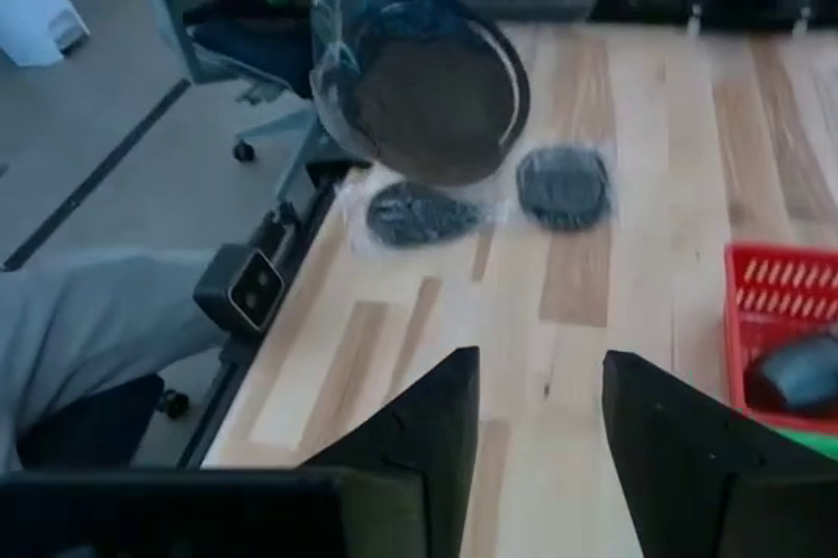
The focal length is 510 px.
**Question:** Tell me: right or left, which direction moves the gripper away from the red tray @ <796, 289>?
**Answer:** Left.

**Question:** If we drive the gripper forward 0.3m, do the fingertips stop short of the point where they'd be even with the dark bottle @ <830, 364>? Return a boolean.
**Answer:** False

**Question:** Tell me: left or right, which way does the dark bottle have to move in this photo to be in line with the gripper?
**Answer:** Left.

